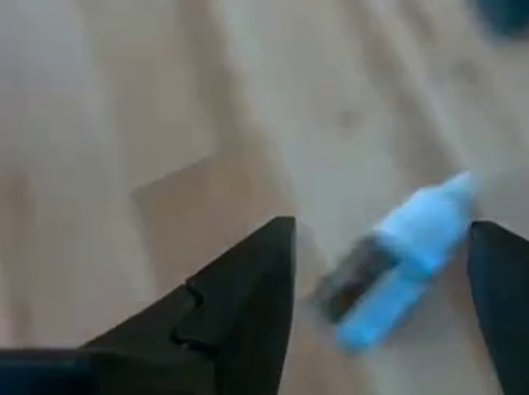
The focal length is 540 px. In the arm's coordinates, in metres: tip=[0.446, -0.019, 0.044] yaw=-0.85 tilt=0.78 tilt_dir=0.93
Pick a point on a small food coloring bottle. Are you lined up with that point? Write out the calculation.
Small food coloring bottle: at (393, 262)
Where the gripper would land if lowered vertically: (402, 265)
Error right in the picture ≈ -0.002 m
Error up in the picture ≈ 0.001 m
Picture right, in the arm's axes = (cos(yaw), sin(yaw)) = (cos(-0.85), sin(-0.85)) = (0.660, -0.751)
Picture up, in the arm's axes = (-sin(yaw), cos(yaw)) = (0.751, 0.660)
Move = error right * picture right + error up * picture up = -0.002 * (0.660, -0.751) + 0.001 * (0.751, 0.660) = (-0.001, 0.002) m
New position = tip + move = (0.446, -0.019) + (-0.001, 0.002) = (0.445, -0.017) m
Distance to move = sqrt((-0.001)^2 + 0.002^2) = 0.002 m
Lined up (within 0.02 m)? 0.002 < 0.02, so yes
